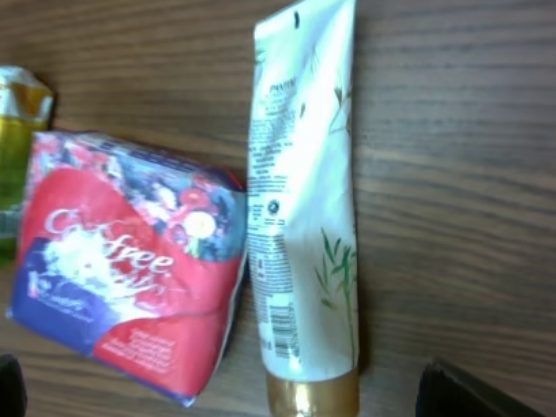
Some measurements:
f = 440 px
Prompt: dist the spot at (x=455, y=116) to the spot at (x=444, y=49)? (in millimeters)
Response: Straight line: 34 mm.

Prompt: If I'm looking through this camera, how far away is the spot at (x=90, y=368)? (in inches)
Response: Roughly 11.8 in from the viewpoint.

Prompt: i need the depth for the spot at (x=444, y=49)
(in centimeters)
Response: I'd estimate 23.8 cm.

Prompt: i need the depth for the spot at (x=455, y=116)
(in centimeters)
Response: 23.9 cm from the camera.

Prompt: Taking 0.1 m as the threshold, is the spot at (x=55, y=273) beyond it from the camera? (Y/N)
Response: Y.

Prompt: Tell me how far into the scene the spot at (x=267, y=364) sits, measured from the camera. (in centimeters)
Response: It's about 22.2 cm away.

